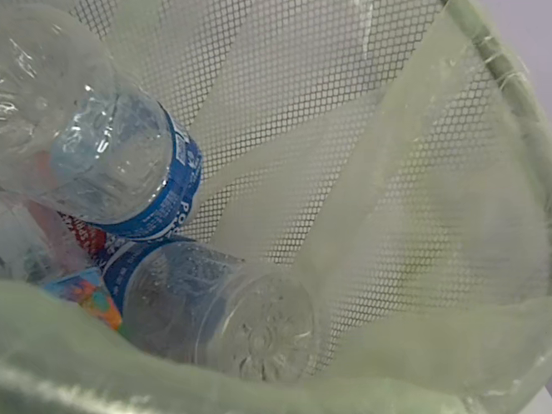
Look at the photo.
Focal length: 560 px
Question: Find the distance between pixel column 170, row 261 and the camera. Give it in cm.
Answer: 29.6 centimeters.

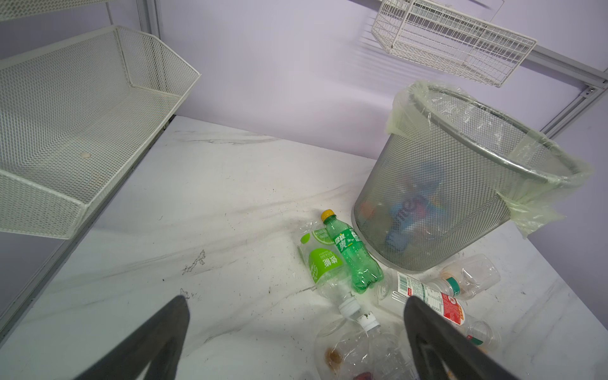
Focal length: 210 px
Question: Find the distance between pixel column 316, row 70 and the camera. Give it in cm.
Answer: 58.0 centimeters.

